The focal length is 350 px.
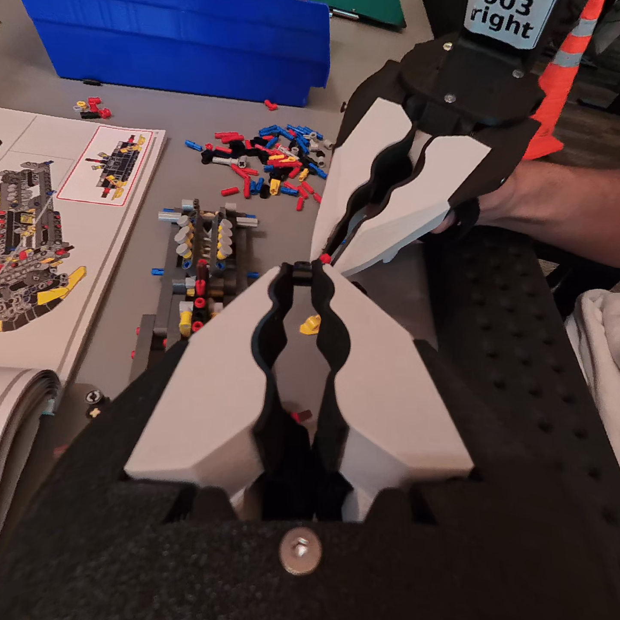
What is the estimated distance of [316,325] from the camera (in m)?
0.234

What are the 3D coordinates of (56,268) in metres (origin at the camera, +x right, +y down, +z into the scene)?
(-0.168, -0.027, 0.226)

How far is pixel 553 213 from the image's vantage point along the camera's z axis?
293mm

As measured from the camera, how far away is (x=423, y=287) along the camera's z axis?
11.14 inches

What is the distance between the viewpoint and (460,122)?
0.176m

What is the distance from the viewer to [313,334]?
0.238m

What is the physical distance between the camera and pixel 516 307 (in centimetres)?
25.9

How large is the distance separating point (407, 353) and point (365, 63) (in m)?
0.592

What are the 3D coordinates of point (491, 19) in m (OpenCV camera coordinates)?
(0.092, -0.147, 0.177)

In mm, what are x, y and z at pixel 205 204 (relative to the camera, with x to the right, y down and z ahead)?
(-89, -89, 292)

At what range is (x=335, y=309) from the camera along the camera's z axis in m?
0.109

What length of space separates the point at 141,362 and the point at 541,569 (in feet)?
0.616

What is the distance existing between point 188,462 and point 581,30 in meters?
2.255

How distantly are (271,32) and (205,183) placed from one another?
0.175 m

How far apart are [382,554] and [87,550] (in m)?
0.045

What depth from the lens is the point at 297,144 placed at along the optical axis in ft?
1.197

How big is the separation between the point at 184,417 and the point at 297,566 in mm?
37

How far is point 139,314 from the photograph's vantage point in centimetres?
22.2
